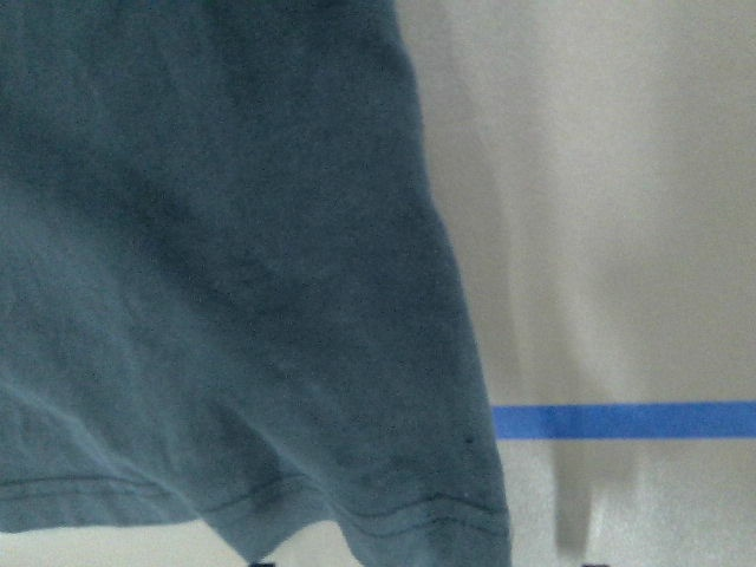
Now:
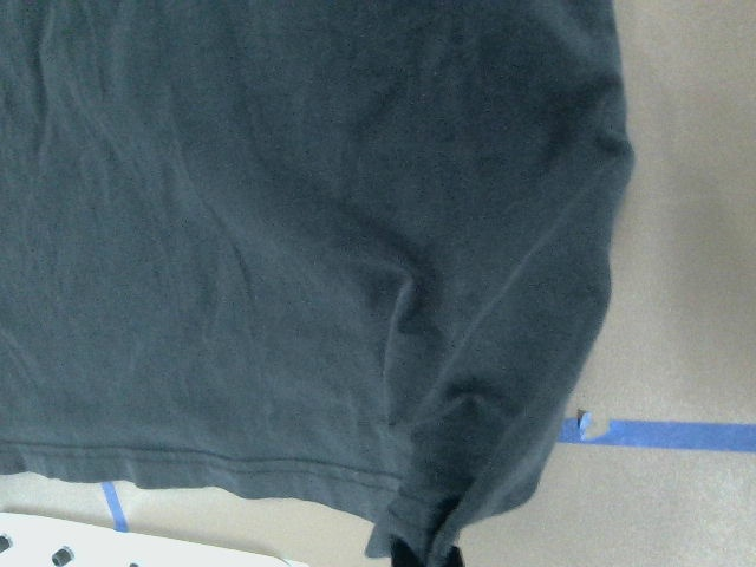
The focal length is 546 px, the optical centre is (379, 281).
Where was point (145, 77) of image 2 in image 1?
out of view
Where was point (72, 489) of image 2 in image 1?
out of view
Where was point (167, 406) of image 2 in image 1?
out of view
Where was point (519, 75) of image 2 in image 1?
out of view
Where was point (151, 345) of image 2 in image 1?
out of view
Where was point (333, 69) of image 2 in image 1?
out of view
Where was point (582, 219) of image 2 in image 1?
[358, 152]
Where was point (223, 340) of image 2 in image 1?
out of view
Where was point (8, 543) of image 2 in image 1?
out of view
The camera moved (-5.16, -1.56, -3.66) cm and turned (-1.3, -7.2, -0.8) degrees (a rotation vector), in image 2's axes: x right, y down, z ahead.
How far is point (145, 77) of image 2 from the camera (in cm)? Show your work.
In image 1: out of view, so can't triangulate
Depth ≈ 22.1 cm
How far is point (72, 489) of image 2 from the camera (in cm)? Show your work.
In image 1: out of view, so can't triangulate
Depth ≈ 32.4 cm
